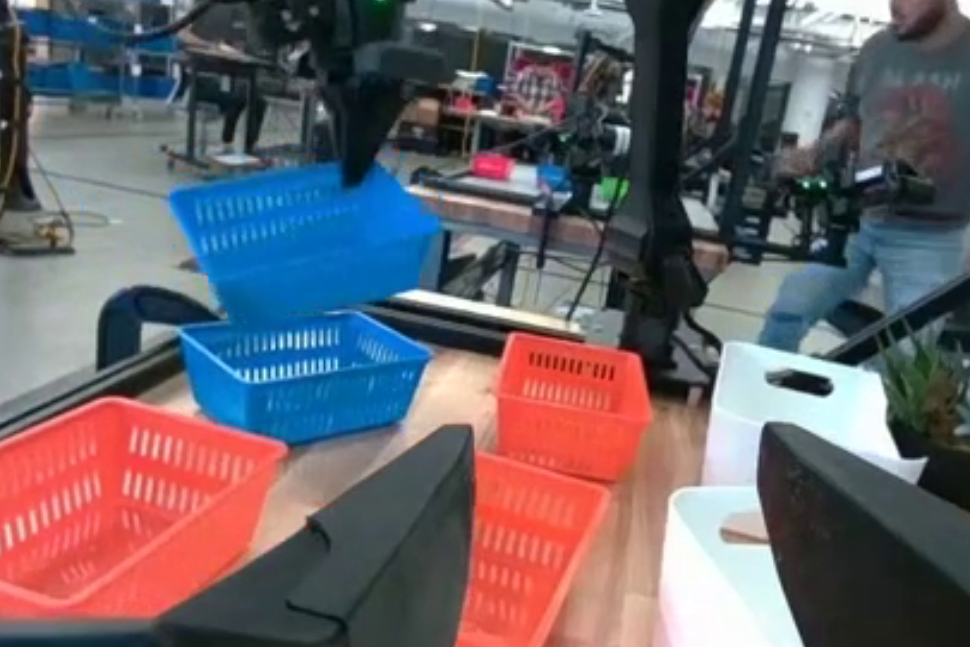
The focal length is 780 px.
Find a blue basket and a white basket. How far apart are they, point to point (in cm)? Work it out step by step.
Blue basket: pixel (305, 379), depth ≈ 50.8 cm
White basket: pixel (844, 418), depth ≈ 62.4 cm
Offset across the image ≈ 39.8 cm
Depth offset = 62.4 − 50.8 = 11.6 cm
Total distance = √(offset across the image² + depth offset²) = √(39.8² + 11.6²) = 41.5 cm
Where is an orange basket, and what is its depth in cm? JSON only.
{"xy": [92, 516], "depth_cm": 40.7}
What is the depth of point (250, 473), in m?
0.381
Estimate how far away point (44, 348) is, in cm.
260.8
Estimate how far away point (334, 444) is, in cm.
54.1
